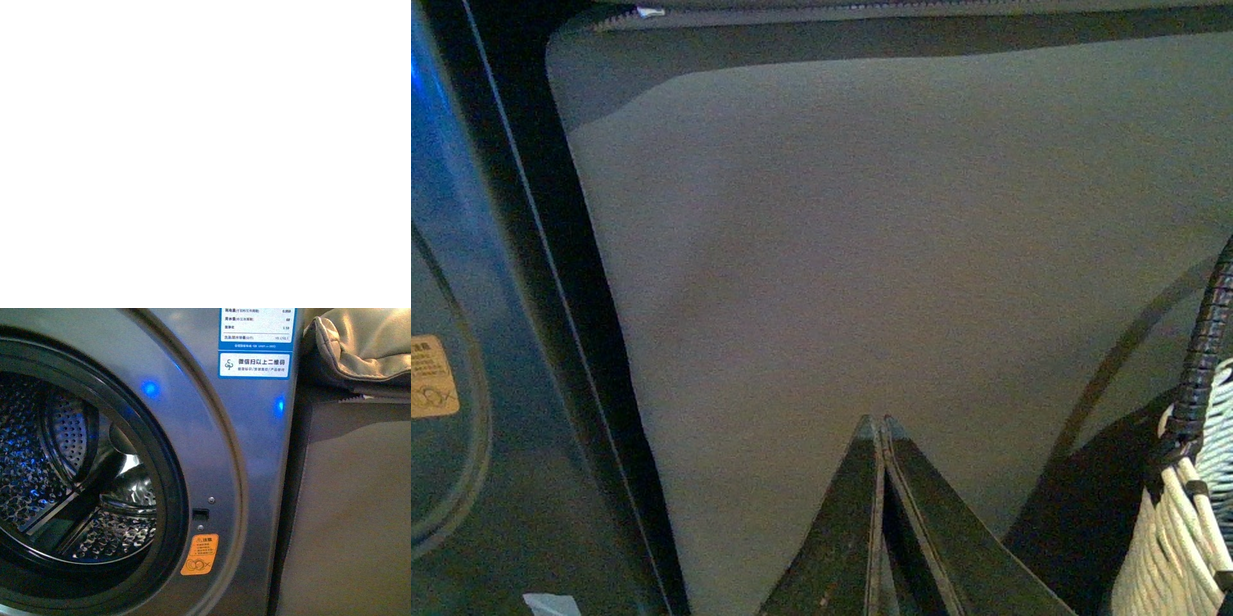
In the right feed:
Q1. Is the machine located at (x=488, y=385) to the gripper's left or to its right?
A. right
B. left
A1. B

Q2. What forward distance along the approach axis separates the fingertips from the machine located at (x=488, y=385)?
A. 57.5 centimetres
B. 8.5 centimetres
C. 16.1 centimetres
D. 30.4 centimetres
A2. C

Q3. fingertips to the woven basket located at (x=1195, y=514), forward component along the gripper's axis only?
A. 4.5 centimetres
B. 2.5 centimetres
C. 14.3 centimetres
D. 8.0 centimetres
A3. A

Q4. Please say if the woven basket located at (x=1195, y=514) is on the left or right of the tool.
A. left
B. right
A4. B

